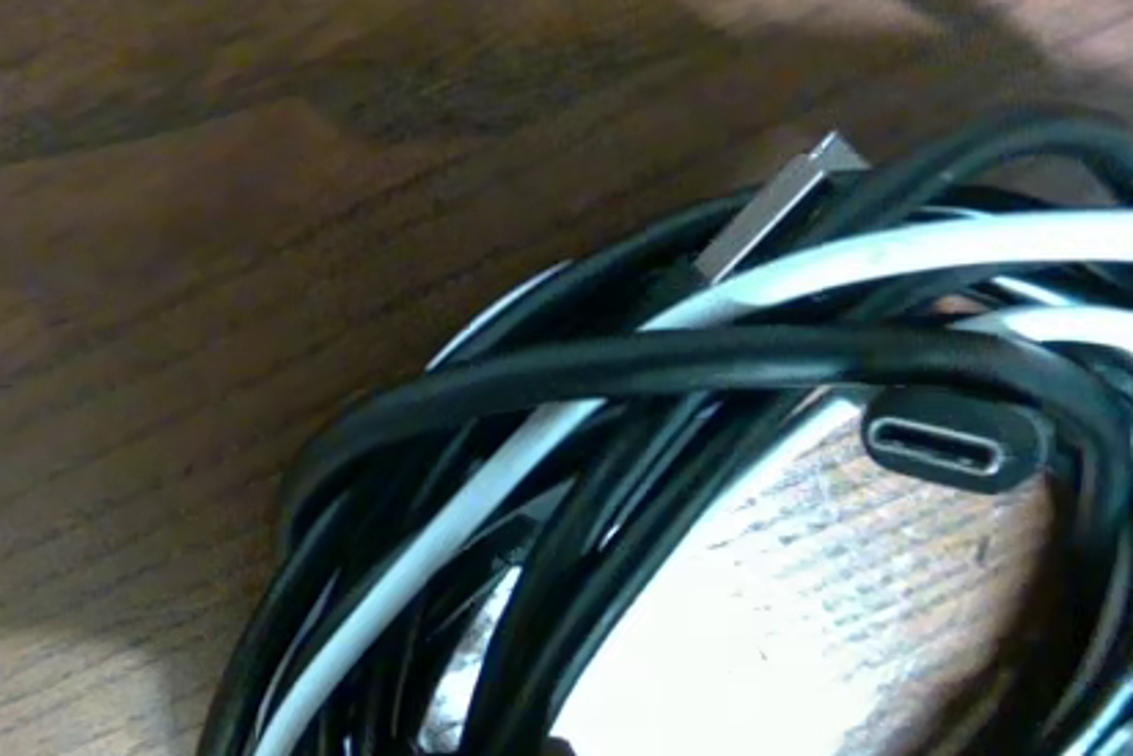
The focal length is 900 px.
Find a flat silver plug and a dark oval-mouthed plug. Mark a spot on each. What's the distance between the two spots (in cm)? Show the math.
Flat silver plug: pixel (774, 204), depth ≈ 8.1 cm
Dark oval-mouthed plug: pixel (958, 438), depth ≈ 7.6 cm
Offset across the image ≈ 2.6 cm
Depth offset = 8.1 - 7.6 = 0.5 cm
Straight-line distance = √(offset across the image² + depth offset²) = √(2.6² + 0.5²) = 2.6 cm
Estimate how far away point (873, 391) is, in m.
0.080
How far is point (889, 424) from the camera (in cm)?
7.7
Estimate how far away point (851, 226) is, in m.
0.078
